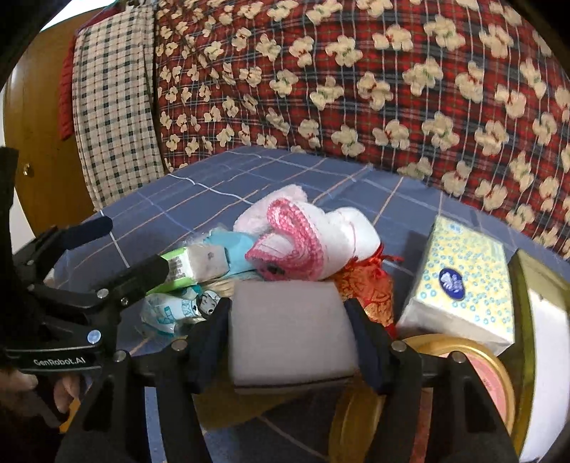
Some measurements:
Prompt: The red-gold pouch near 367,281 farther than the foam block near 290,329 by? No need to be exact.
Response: 57 mm

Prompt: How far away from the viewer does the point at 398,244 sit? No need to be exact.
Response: 237 mm

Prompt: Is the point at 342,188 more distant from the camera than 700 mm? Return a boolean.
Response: false

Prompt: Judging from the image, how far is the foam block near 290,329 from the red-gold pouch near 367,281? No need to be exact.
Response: 80 mm

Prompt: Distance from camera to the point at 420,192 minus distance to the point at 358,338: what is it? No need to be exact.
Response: 261 mm

